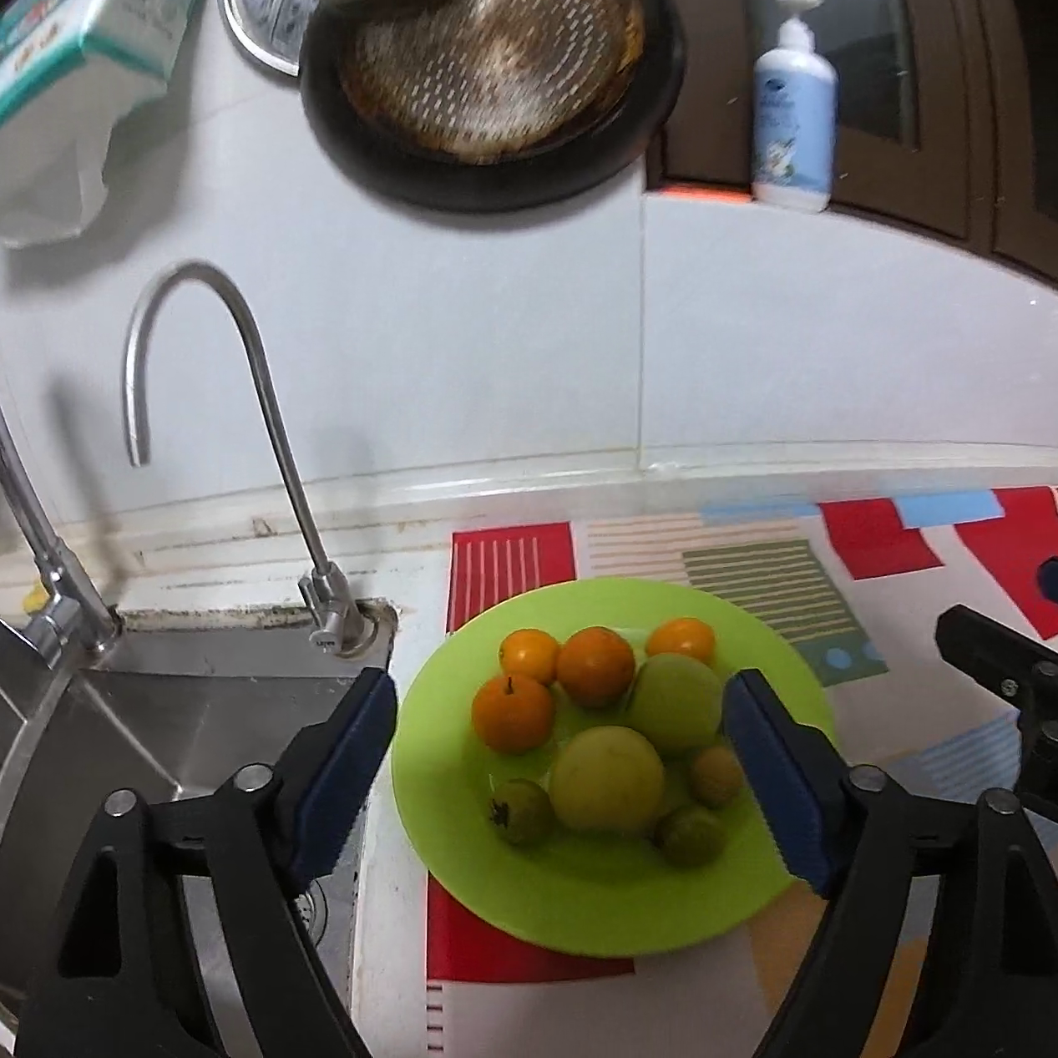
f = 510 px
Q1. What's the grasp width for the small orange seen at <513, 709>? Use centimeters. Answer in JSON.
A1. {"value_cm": 3.9}

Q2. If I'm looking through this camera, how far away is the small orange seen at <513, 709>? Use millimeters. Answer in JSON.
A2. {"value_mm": 226}

